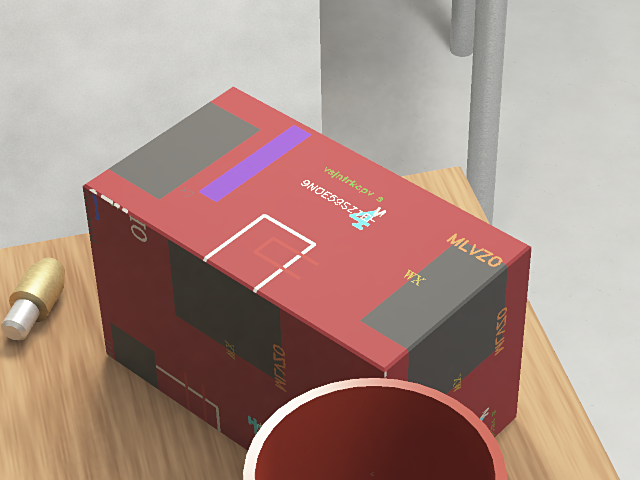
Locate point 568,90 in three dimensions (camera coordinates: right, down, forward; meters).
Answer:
(0.282, -0.170, 1.921)

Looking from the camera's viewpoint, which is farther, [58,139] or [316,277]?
[58,139]

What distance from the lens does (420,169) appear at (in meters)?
1.820

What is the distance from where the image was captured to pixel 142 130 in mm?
974

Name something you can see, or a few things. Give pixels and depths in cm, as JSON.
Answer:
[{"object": "plug", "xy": [33, 297], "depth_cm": 60.9}]

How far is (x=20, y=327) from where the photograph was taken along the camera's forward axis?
60.1 centimetres

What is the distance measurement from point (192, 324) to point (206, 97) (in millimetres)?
436

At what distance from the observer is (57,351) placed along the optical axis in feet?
1.990

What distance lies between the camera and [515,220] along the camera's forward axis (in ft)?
5.761

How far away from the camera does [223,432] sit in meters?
0.574

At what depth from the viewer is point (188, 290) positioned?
1.771 feet

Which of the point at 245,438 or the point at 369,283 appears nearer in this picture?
the point at 369,283

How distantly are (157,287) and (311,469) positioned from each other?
0.097 metres

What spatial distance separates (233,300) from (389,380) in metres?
0.072

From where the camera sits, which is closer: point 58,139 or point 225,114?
point 225,114

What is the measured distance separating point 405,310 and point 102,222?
11.2cm

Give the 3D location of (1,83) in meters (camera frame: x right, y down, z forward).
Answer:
(-0.175, -0.086, 0.929)

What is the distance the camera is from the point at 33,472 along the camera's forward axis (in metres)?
0.564
